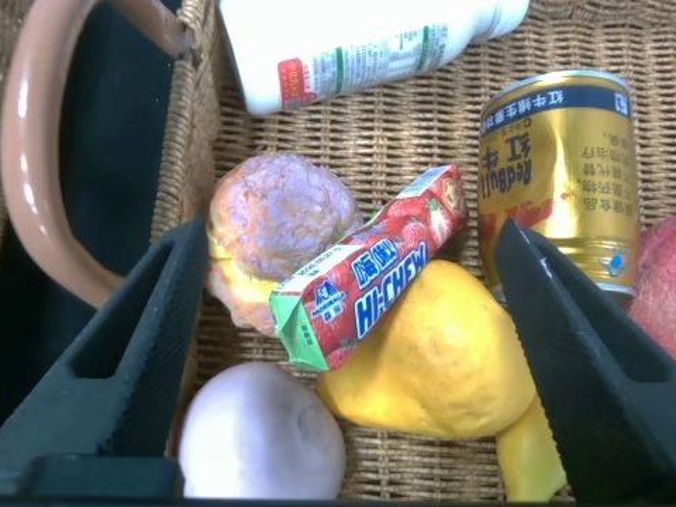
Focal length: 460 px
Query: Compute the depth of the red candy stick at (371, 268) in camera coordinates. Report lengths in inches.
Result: 6.1 inches
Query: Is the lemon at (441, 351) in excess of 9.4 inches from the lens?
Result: no
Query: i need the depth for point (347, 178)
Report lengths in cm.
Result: 24.6 centimeters
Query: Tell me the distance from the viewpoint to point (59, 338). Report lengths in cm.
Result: 21.4 centimeters
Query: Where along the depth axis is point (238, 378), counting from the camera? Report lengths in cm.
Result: 17.6 centimeters
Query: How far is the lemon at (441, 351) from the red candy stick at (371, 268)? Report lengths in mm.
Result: 41 millimeters
